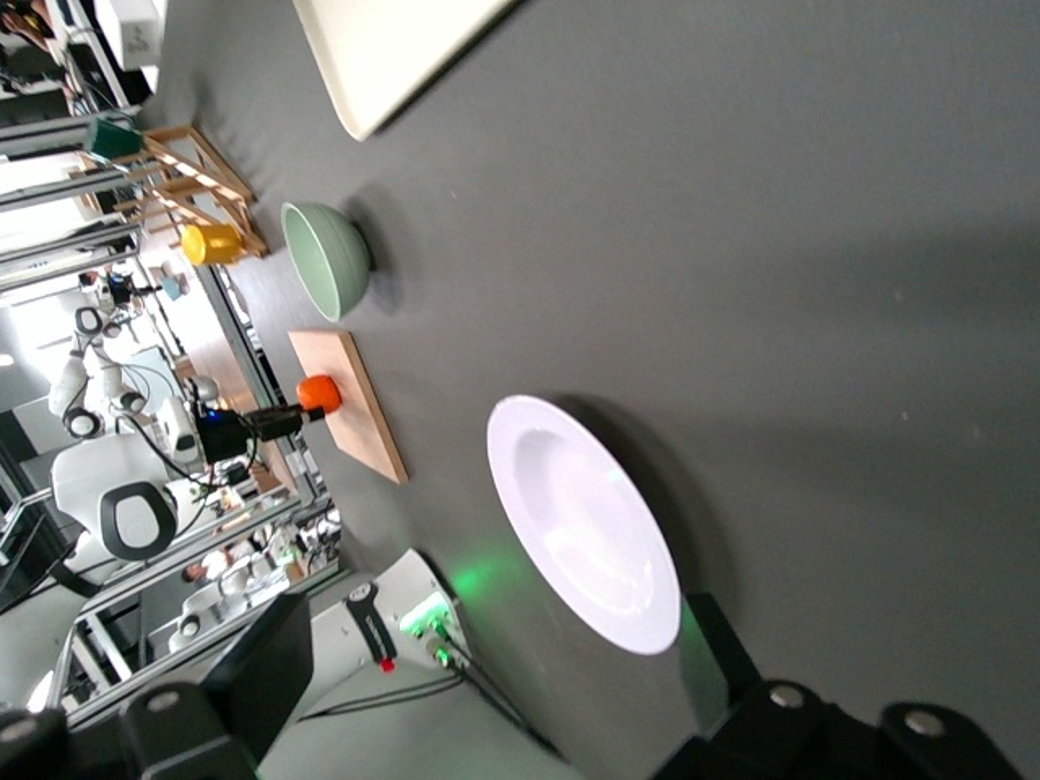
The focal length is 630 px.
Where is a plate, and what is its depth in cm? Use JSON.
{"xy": [582, 520], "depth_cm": 52.0}
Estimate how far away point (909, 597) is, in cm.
29.5
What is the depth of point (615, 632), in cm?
50.3
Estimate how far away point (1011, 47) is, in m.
0.19
